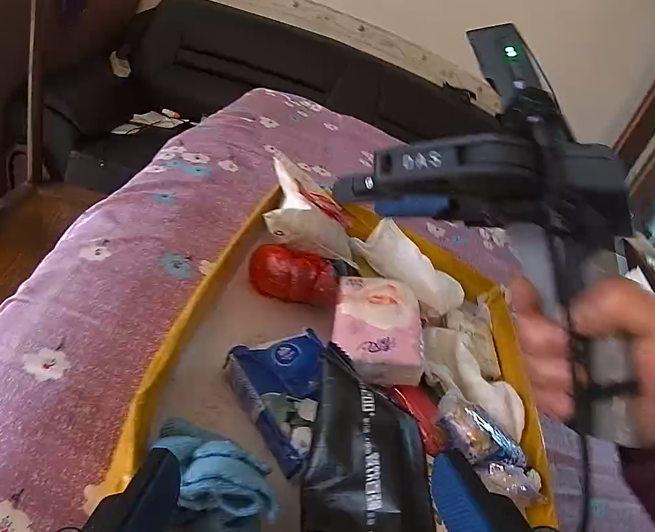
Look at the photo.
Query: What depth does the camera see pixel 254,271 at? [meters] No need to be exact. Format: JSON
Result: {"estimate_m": 0.27}
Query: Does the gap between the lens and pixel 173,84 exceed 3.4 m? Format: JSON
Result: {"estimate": false}
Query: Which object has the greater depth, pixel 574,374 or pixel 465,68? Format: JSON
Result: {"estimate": "pixel 465,68"}
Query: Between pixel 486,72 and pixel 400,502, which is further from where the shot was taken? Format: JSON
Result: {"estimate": "pixel 486,72"}
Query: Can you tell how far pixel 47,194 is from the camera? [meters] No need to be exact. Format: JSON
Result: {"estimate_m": 0.69}
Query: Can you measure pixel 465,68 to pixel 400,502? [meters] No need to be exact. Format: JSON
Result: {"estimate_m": 1.94}
